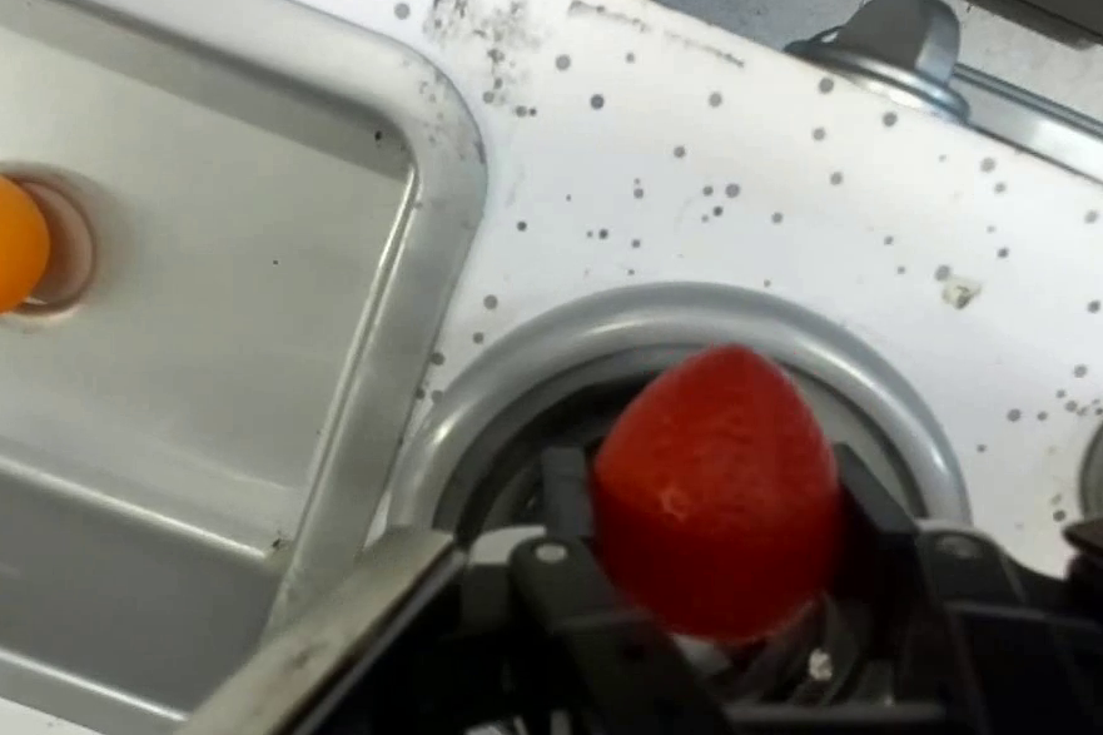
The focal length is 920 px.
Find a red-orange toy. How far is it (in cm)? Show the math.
Location: (716, 493)
Opposite edges: (610, 429), (835, 570)
Size in the image = √((835 - 610)² + (570 - 429)²) = 266 px
Real size ≈ 4.5 cm
Distance = focal length · real size / size in the image = 920 · 4.5 / 266 = 15.6 cm
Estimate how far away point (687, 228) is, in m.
0.20
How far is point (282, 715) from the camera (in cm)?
9.1
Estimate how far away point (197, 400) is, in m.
0.30
